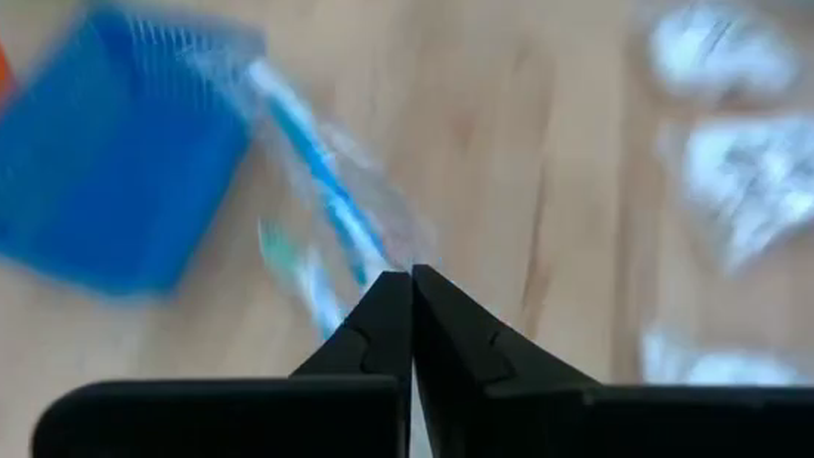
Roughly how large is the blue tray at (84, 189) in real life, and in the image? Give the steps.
Physical size ~ 15.3 cm
Edge pixels: (42, 270), (167, 14)
Size in the image = sqrt((167 - 42)**2 + (270 - 14)**2) = 285 px
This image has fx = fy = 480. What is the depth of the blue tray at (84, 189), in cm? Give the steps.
Depth = focal length * physical size / size in the image = 480 * 15.3 / 285 = 25.8 cm
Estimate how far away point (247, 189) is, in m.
0.28
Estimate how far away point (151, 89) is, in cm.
31.5
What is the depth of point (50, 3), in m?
0.36
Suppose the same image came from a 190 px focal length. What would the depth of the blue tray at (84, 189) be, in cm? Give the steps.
Depth = focal length * physical size / size in the image = 190 * 15.3 / 285 = 10.2 cm
